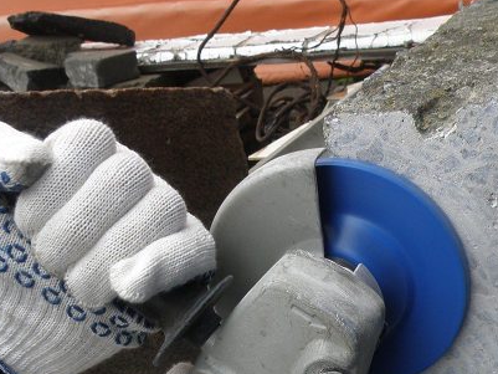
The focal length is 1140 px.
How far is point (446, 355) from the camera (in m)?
0.599
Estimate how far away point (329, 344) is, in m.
0.538
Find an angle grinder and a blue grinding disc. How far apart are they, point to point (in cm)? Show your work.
Angle grinder: at (308, 314), depth: about 54.0 cm
Blue grinding disc: at (396, 260), depth: about 57.7 cm
Gap in the image plane: about 5.4 cm
Depth gap = 57.7 - 54.0 = 3.7 cm
Straight-line distance = sqrt(gap in the image plane^2 + depth gap^2) = sqrt(5.4^2 + 3.7^2) = 6.5 cm
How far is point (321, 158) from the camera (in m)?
0.575
